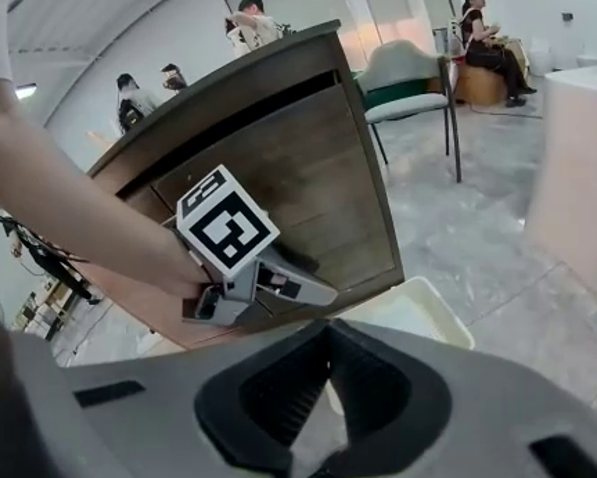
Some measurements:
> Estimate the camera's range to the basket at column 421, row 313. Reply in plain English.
It's roughly 550mm from the lens.
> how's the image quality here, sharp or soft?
It's a bit soft, with wide-angle distortion, but well lit.
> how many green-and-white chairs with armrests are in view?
just one
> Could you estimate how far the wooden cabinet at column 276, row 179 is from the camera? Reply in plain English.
The camera is 363mm from the wooden cabinet at column 276, row 179.
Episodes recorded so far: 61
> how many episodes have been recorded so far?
61 episodes
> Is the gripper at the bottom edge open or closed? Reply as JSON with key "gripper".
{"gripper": "closed"}
